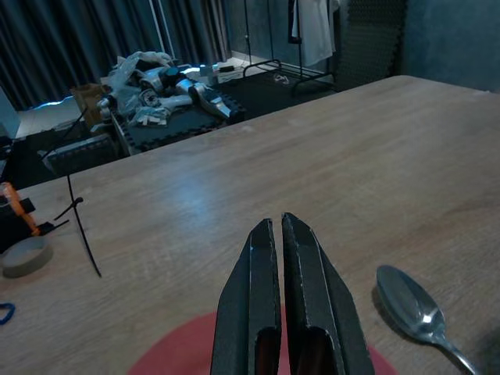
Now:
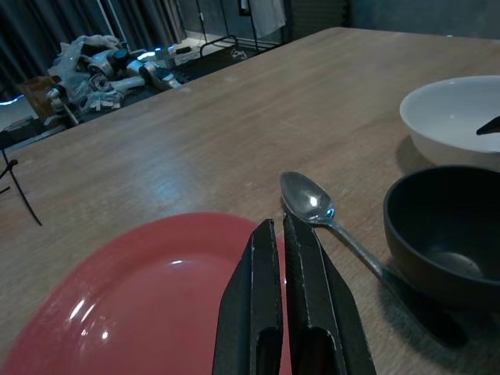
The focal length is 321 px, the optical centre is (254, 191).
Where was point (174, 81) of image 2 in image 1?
[221, 104]
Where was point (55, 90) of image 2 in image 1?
[106, 99]
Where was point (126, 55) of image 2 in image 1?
[177, 73]
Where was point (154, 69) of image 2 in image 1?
[203, 90]
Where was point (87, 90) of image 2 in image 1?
[136, 104]
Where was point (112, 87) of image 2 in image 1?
[160, 103]
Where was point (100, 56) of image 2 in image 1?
[152, 72]
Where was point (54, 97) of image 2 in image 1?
[103, 106]
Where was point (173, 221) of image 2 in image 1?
hidden
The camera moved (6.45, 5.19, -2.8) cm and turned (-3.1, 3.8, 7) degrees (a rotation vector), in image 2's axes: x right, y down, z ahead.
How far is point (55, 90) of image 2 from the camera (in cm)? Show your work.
Same point in image 1: (106, 99)
Lens distortion: small
Without the rotation = (106, 99) rotated by (3.1, -3.8, -7) degrees = (65, 97)
Shift in x = 65 - 55 = 10 px
Pixels from centre = 65 - 254 = -189 px
Depth = (focal length * move right - pixels from centre * move ahead) / shift = (321 * 6.45 - (-189) * (-2.8)) / 10 = (2070.45 - 529.2) / 10 = 1541.25 / 10 = 154.1 cm
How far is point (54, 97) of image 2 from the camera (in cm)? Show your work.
Same point in image 1: (103, 106)
Lens distortion: small
Without the rotation = (103, 106) rotated by (3.1, -3.8, -7) degrees = (63, 105)
Shift in x = 63 - 54 = 9 px, too small to triangulate
Depth: about 153.0 cm
